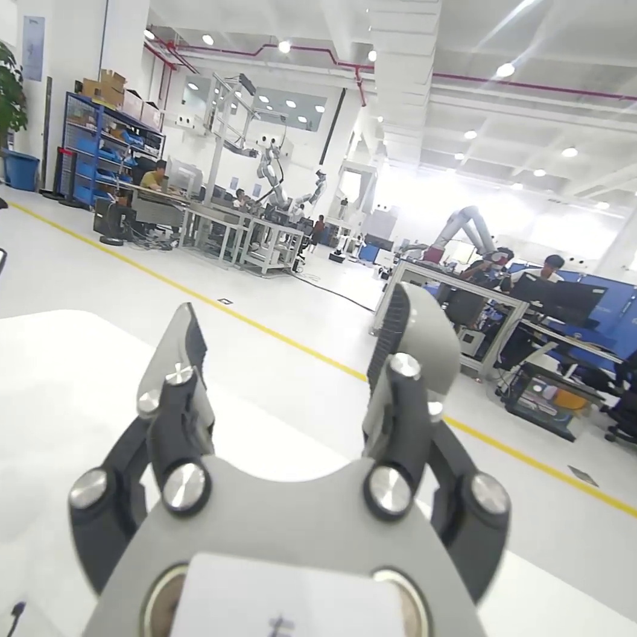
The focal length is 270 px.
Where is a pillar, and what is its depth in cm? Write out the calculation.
Pixel: (402, 73)
Endpoints: (374, 76), (431, 83)
Apparent span = √((431 − 374)² + (83 − 76)²) = 57 px
Real span ≈ 85.6 cm
Depth = focal length × real span / apparent span = 270 × 85.6 / 57 = 405.5 cm
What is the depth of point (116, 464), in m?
0.069
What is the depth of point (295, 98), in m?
5.802
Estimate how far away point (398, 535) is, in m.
0.049
